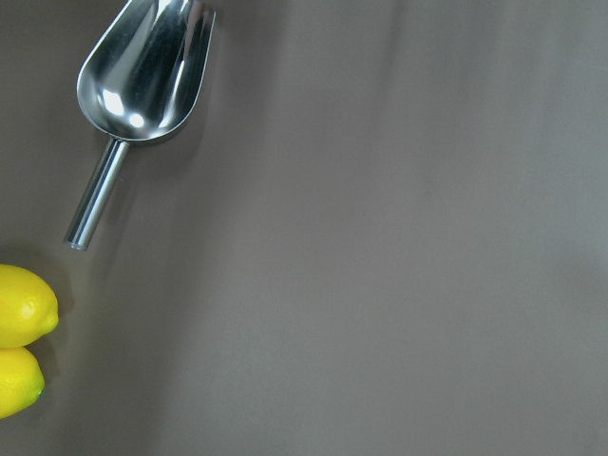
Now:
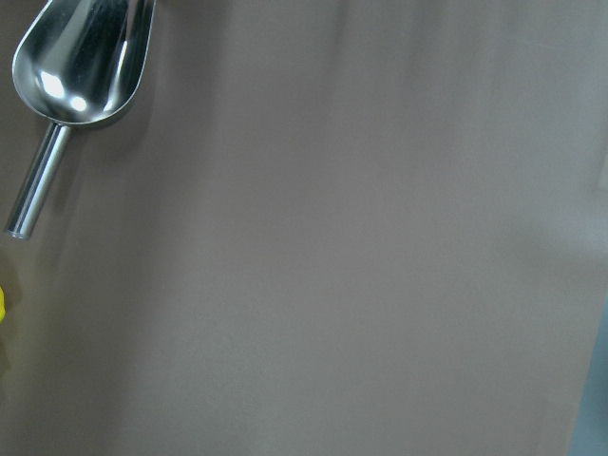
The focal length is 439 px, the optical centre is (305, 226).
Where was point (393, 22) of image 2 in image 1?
[446, 43]
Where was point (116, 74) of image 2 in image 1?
[173, 92]
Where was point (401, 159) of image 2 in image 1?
[450, 179]
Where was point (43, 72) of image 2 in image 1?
[104, 90]
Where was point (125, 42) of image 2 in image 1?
[183, 61]
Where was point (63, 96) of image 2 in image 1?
[122, 113]
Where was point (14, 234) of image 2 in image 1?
[73, 245]
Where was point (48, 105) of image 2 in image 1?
[109, 122]
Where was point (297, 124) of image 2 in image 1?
[346, 143]
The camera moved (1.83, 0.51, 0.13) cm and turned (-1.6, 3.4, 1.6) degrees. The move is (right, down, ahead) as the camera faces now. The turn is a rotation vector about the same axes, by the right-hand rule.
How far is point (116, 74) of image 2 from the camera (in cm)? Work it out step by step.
Match in image 1: (173, 92)
Lens distortion: small
With the camera's turn undone = (173, 92) rotated by (1.6, -3.4, -1.6) degrees = (139, 80)
Parallax in x = 139 − 116 = 23 px
Pixels from centre = 139 − 305 = -166 px
Depth = (focal length × move right − pixels from centre × move ahead) / parallax = (439 × 1.83 − (-166) × 0.13) / 23 = (803.37 − (-21.58)) / 23 = 824.95 / 23 = 35.9 cm
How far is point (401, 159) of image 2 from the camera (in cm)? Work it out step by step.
Match in image 1: (450, 179)
Lens distortion: small
With the camera's turn undone = (450, 179) rotated by (1.6, -3.4, -1.6) degrees = (421, 164)
Parallax in x = 421 − 401 = 20 px
Pixels from centre = 421 − 305 = 116 px
Depth = (focal length × move right − pixels from centre × move ahead) / parallax = (439 × 1.83 − 116 × 0.13) / 20 = (803.37 − 15.08) / 20 = 788.29 / 20 = 39.4 cm
